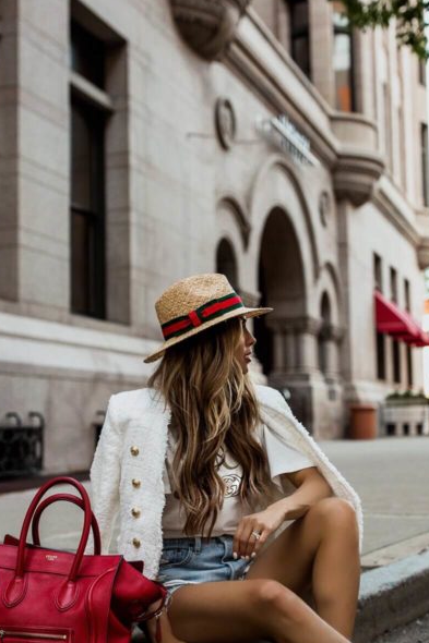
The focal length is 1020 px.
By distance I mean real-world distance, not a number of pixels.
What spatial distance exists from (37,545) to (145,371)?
1035cm

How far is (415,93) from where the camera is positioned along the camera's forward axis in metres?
36.3

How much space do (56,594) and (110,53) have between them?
11.7 meters

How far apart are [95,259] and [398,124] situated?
2265 cm

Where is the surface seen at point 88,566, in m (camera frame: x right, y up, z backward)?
(-0.35, -0.69, -2.87)

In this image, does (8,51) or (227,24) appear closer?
(8,51)

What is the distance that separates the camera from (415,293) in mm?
35654

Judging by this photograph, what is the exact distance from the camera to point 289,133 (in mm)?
20569

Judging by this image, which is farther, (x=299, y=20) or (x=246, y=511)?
(x=299, y=20)

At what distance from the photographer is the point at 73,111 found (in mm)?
13127

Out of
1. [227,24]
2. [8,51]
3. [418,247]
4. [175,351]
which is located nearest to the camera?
[175,351]

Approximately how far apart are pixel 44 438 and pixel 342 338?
15.4 m

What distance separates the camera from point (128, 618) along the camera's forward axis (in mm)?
2920

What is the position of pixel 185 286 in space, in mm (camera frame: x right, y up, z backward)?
(-98, 118, -3417)

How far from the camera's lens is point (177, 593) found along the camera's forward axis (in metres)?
3.18

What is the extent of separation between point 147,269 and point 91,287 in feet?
3.03

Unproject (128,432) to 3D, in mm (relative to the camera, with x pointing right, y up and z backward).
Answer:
(-279, -360, -3315)

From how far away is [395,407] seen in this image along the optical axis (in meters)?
27.7

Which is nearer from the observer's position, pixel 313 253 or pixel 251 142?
pixel 251 142

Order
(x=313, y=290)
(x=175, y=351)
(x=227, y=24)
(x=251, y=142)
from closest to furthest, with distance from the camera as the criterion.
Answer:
(x=175, y=351), (x=227, y=24), (x=251, y=142), (x=313, y=290)

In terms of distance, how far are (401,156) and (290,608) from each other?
32.2 metres

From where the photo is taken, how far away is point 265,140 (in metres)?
19.8

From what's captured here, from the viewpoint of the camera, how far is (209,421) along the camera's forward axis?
10.9 ft
